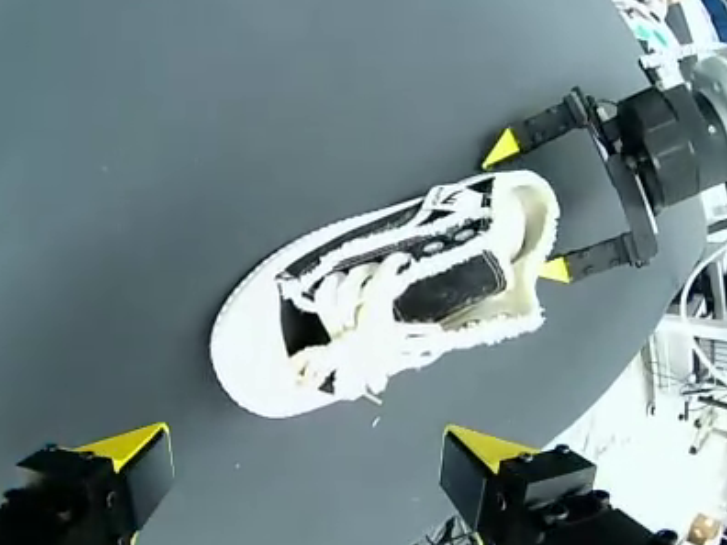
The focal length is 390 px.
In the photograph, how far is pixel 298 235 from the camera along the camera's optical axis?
25.9cm

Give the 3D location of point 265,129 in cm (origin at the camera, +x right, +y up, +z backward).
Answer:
(-6.6, 10.2, -25.3)

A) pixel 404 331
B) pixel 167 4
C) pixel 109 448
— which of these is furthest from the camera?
pixel 167 4

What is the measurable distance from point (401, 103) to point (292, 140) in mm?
92

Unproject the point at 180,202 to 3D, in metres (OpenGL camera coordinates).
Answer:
(-0.120, 0.048, -0.236)

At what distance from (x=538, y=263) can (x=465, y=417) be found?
13.6 centimetres

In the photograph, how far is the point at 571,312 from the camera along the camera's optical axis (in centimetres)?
33.3

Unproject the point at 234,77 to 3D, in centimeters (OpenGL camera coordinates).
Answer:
(-8.9, 14.4, -24.7)

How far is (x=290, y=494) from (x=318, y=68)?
0.323 meters

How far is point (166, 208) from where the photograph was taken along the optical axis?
23.3cm

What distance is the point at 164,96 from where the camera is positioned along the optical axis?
232mm

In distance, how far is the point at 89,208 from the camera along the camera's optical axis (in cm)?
21.6

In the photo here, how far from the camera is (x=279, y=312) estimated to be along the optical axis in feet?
0.675

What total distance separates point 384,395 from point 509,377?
0.380 ft

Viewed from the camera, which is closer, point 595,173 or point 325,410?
point 325,410

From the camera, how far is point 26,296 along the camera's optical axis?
0.199m

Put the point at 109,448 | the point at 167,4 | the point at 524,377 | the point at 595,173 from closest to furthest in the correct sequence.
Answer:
the point at 109,448
the point at 167,4
the point at 524,377
the point at 595,173

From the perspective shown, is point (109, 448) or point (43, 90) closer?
point (109, 448)

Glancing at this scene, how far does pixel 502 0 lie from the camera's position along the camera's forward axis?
0.327m

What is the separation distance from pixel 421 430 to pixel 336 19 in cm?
33.8

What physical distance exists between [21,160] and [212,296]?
0.190 metres

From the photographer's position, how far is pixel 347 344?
187mm

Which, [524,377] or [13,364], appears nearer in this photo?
[13,364]
